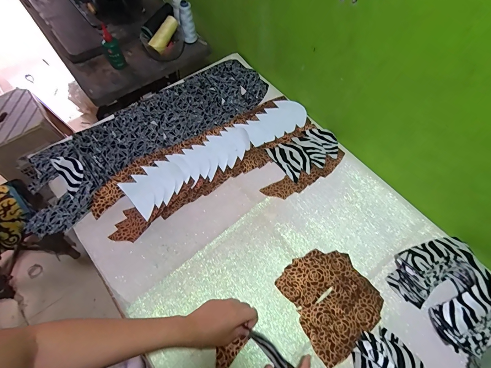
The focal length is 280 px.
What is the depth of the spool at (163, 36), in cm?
79.0
